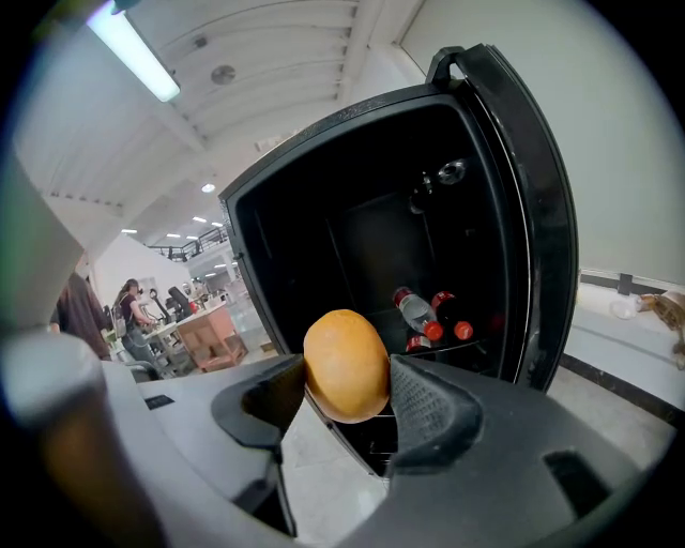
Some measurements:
the orange bun camera distance: 90 millimeters.
closer one (pixel (363,382), pixel (222,194)): Pixel (363,382).
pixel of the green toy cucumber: Not in frame.
pixel (248,186) depth from viewpoint: 208 millimeters.
